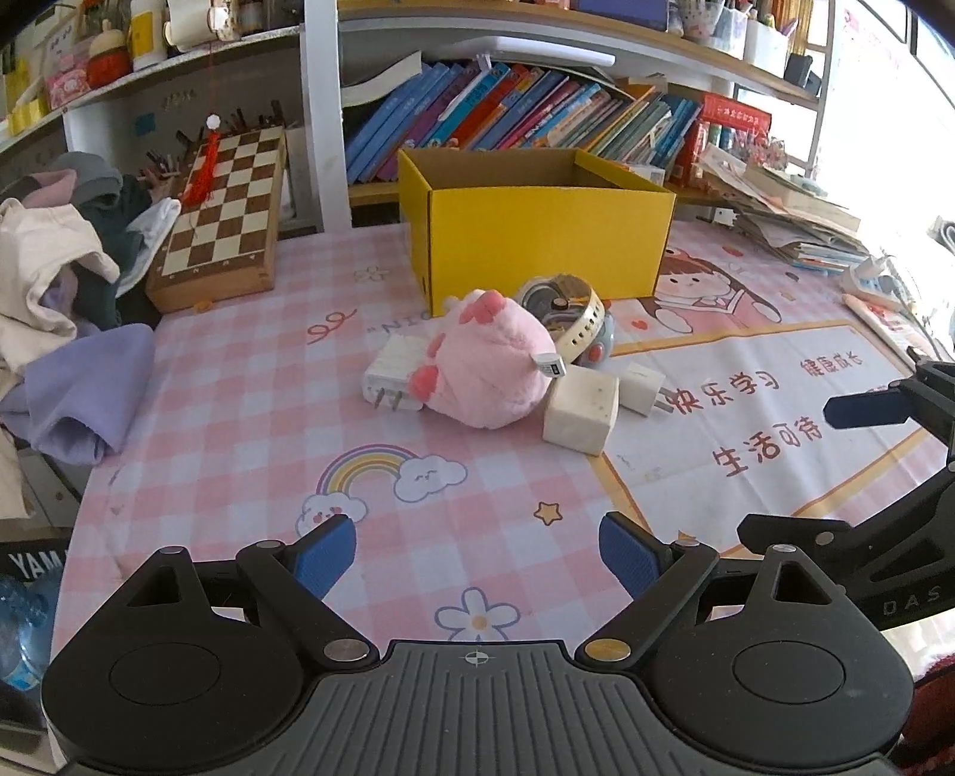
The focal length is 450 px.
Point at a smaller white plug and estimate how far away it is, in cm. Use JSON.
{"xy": [641, 387], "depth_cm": 29.4}
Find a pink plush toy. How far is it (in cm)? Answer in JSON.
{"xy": [486, 370], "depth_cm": 25.5}
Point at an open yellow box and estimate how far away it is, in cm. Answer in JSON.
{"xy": [544, 236], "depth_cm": 36.2}
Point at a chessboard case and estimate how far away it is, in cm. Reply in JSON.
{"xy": [224, 210], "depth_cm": 41.3}
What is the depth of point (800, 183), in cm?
54.2
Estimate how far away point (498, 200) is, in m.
0.328
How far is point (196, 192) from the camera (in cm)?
41.6
